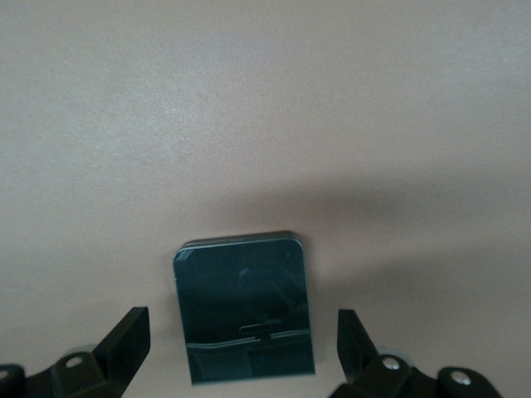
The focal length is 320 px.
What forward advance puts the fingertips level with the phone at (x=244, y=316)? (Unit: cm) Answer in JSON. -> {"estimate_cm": 1.3}
